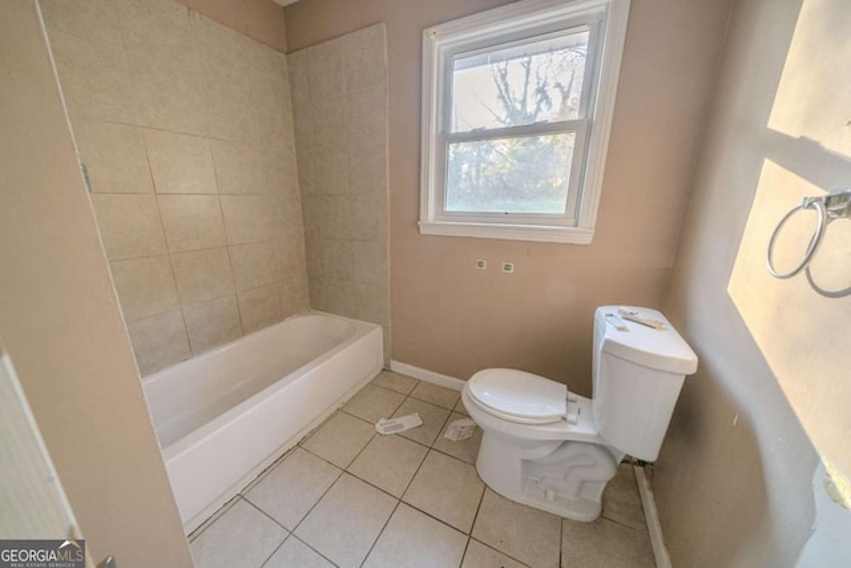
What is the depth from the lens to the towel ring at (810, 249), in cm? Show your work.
Edge pixels: (818, 197), (776, 279)
Physical size across the view ~ 18.1 cm
Size in the image = sqrt((818 - 776)**2 + (279 - 197)**2) = 92 px
Focal length ~ 290 px
Depth = focal length * physical size / size in the image = 290 * 18.1 / 92 = 57.1 cm
